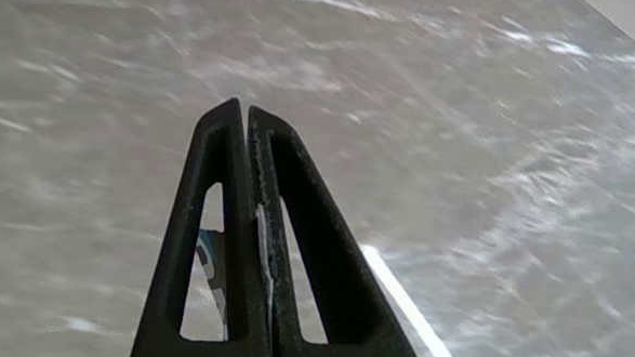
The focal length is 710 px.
1. Does the spot at 617,10 fall at a range of less than 35 cm from the camera?
No
2. Does the spot at 384,345 fall at a range of less than 20 cm from the camera?
Yes
3. Does the spot at 329,78 fall at a range of less than 40 cm from the camera?
No
4. Does the spot at 439,285 fall at a range of less than 20 cm from the camera?
No
5. Does the spot at 145,86 fall at a range of less than 20 cm from the camera?
No
6. Does the spot at 583,230 fall at a range of less than 110 cm from the camera?
Yes
